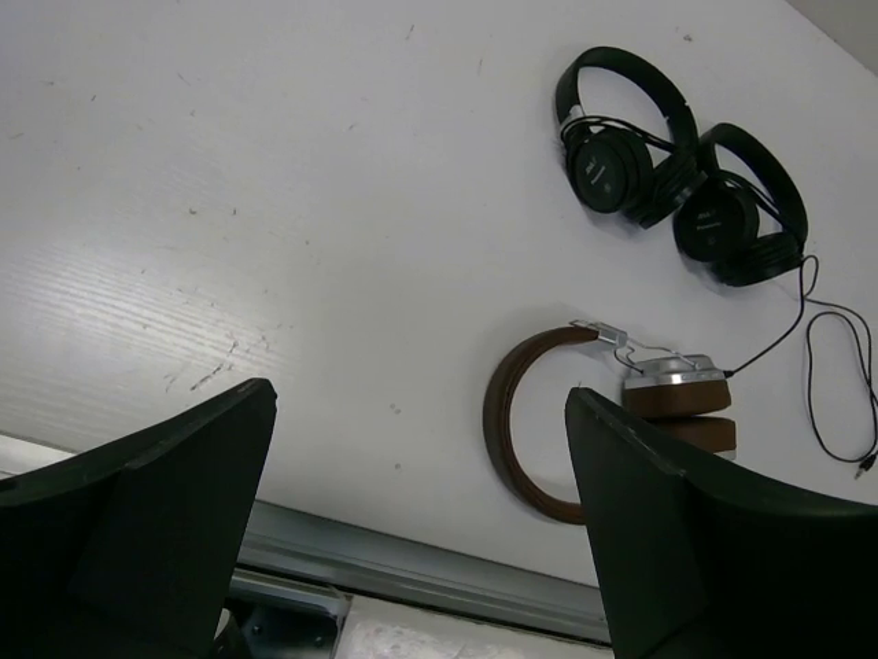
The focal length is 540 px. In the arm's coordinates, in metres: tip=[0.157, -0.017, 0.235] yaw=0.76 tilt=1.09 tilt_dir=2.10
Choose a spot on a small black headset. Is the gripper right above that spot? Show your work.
Small black headset: at (718, 223)
Where the gripper would land: (291, 409)
Offset right in the picture ≈ 0.355 m
Offset up in the picture ≈ 0.170 m
Picture right, in the arm's axes = (cos(yaw), sin(yaw)) = (cos(0.76), sin(0.76)) = (0.725, 0.689)
Picture up, in the arm's axes = (-sin(yaw), cos(yaw)) = (-0.689, 0.725)
Move = offset right × picture right + offset up × picture up = 0.355 × (0.725, 0.689) + 0.170 × (-0.689, 0.725) = (0.140, 0.368) m
New position = tip + move = (0.157, -0.017) + (0.140, 0.368) = (0.297, 0.351) m
Length of the move = √(0.140² + 0.368²) = 0.394 m
Lined up (within 0.02 m)? 0.394 ≥ 0.02, so no
